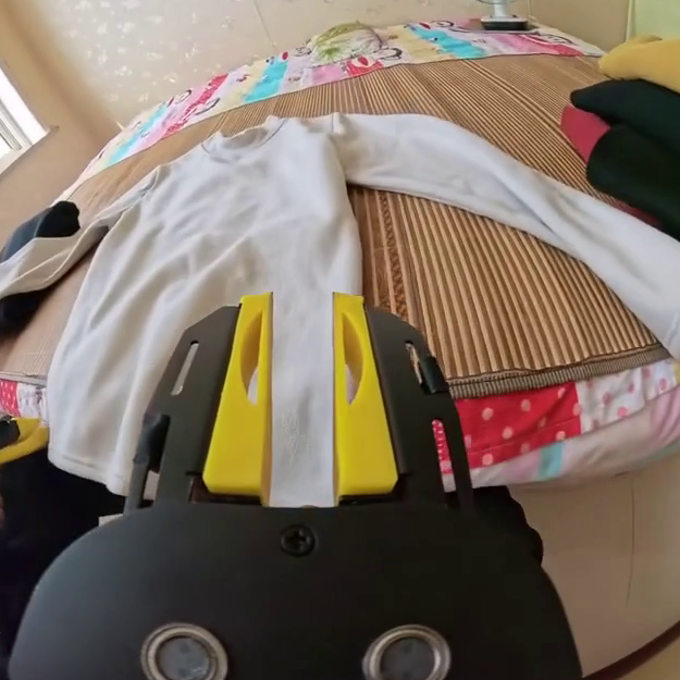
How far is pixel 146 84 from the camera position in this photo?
1131 mm

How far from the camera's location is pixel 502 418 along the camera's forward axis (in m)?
0.204

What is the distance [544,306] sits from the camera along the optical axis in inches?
8.95

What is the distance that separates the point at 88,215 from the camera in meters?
0.612

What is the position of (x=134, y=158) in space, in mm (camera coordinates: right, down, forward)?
(-694, -614, 764)

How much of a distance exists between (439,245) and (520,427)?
179mm

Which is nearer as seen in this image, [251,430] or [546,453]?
[251,430]

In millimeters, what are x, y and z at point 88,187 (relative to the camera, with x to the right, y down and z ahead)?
(-912, -542, 773)

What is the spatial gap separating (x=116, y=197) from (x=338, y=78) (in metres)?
0.734

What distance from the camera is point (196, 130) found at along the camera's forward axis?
70.9 centimetres

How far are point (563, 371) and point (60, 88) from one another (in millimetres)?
2646

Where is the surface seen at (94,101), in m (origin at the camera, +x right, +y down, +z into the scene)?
(-1.540, -1.503, 1.129)

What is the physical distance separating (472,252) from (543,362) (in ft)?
0.395

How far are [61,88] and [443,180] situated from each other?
2.453 meters

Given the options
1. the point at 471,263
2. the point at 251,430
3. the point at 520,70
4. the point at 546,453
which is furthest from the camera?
the point at 520,70

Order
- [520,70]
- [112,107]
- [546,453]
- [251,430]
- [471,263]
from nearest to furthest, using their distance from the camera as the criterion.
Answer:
[251,430] < [546,453] < [471,263] < [520,70] < [112,107]

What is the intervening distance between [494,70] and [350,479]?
904mm

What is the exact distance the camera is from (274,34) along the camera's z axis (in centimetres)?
100.6

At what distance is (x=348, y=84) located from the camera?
24.73 inches

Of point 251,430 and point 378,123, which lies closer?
point 251,430

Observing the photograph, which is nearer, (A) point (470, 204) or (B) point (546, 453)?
(B) point (546, 453)

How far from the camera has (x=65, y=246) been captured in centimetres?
47.7

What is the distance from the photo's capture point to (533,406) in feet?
0.659
